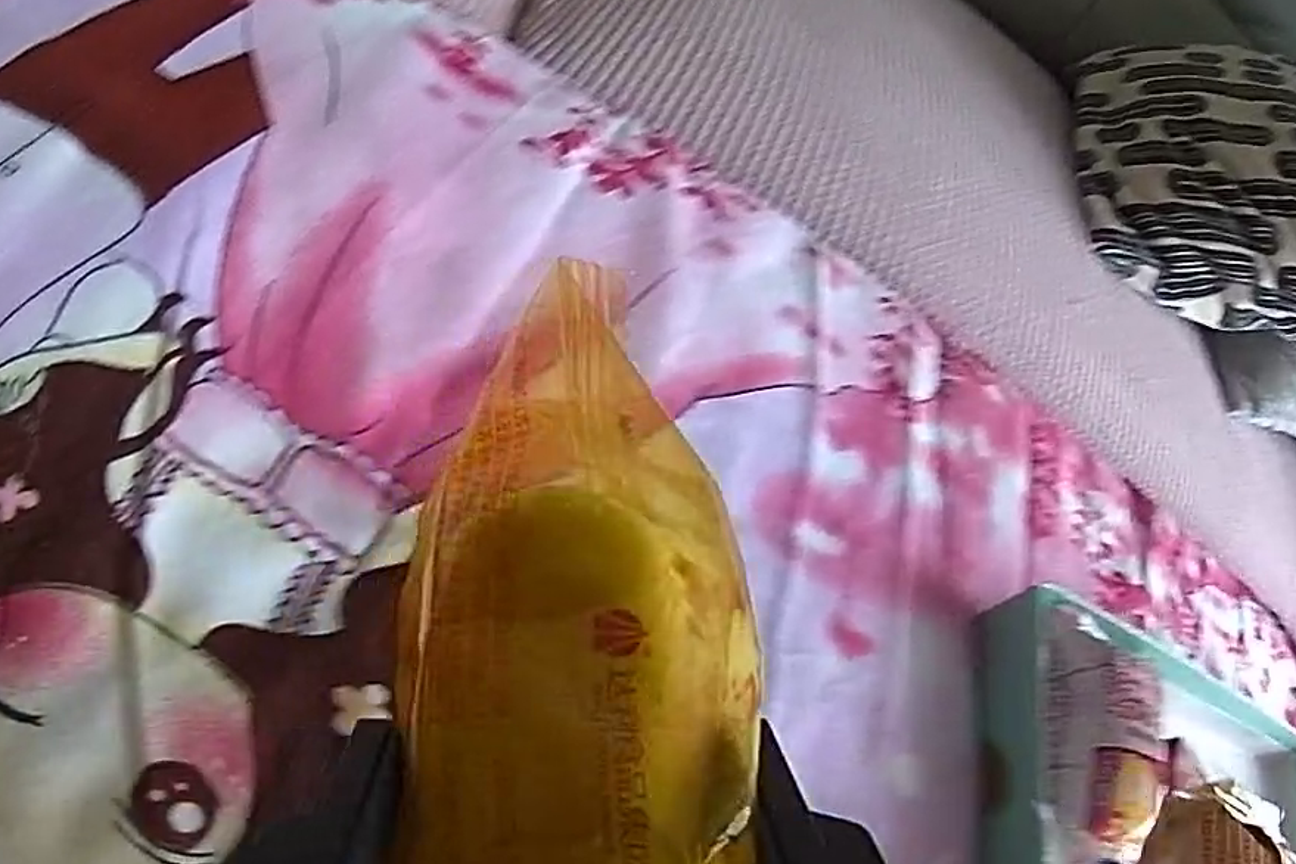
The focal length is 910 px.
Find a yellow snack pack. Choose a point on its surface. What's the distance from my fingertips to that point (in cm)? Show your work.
Where the fingertips would meet: pixel (551, 751), depth: about 13.1 cm
Yellow snack pack: pixel (577, 687), depth: about 9.7 cm
Forward = object depth - fingertip depth = 9.7 - 13.1 = -3.4 cm
Right of the fingertips: about 0.3 cm
Down from the fingertips: about -1.6 cm
Total distance = sqrt(forward^2 + right^2 + down^2) = sqrt((-3.4)^2 + 0.3^2 + (-1.6)^2) = 3.8 cm
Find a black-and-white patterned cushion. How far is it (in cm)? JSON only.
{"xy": [1249, 189], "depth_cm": 45.9}
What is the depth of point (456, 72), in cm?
30.7
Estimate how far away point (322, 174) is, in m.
0.251
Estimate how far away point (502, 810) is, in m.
0.097
